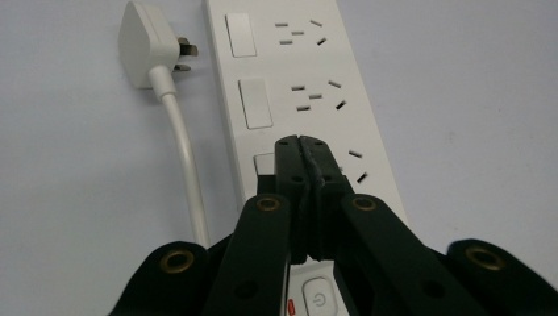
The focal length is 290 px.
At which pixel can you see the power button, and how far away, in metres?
(317, 298), 0.131 metres

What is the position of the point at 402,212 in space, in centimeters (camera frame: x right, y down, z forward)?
(6.7, 3.0, 15.6)

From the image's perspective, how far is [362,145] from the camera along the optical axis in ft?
0.54

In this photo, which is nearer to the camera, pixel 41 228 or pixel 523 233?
pixel 41 228

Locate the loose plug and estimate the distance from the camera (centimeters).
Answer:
(145,45), 14.3 centimeters

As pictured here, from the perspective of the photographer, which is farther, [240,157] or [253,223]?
[240,157]

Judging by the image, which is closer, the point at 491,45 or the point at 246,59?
the point at 246,59

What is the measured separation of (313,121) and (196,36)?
0.328 ft

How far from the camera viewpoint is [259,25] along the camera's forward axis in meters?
0.17

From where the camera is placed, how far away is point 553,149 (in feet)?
0.75

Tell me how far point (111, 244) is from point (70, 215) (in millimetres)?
25

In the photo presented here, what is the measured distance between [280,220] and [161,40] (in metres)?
0.12

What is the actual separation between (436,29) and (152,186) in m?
0.25

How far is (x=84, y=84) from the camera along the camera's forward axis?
0.16 metres

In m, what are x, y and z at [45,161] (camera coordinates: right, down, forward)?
(-0.122, 0.002, 0.148)

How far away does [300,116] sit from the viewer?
160 millimetres

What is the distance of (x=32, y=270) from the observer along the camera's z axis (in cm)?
13.4

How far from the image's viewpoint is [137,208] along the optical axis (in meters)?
0.15

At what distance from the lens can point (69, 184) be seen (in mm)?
147
